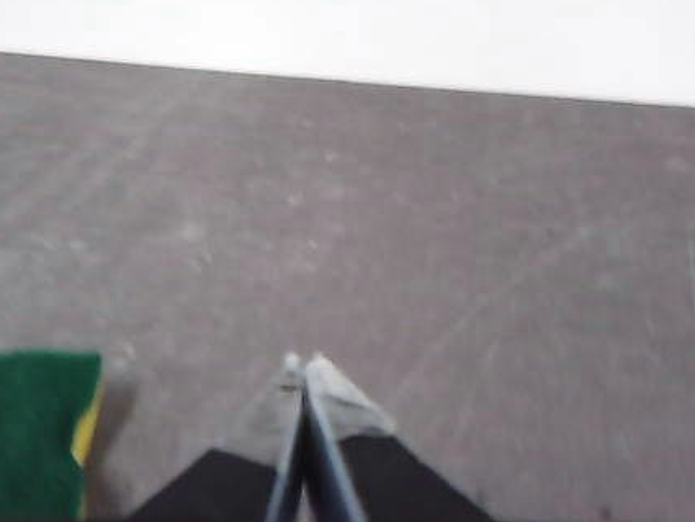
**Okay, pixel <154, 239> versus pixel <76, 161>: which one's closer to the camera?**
Pixel <154, 239>, it seems.

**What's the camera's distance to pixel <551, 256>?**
Close to 503mm.

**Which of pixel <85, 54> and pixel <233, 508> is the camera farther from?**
Pixel <85, 54> sits farther back.

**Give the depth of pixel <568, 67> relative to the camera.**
752mm or so.

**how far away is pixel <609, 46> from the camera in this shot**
Roughly 737mm.

